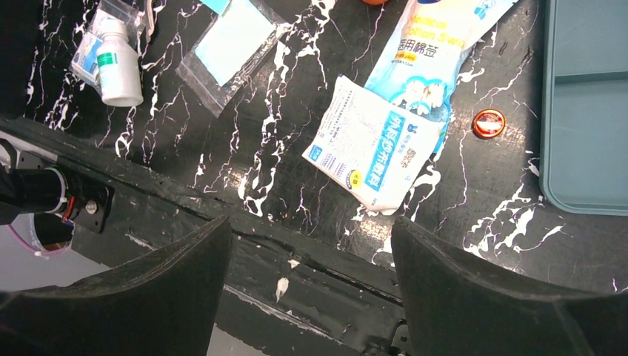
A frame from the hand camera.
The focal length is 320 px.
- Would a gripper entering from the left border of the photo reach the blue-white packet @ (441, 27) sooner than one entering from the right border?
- no
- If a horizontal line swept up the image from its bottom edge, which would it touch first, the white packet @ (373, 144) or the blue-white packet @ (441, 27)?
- the white packet
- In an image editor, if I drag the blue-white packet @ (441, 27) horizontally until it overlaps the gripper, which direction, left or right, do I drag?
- left
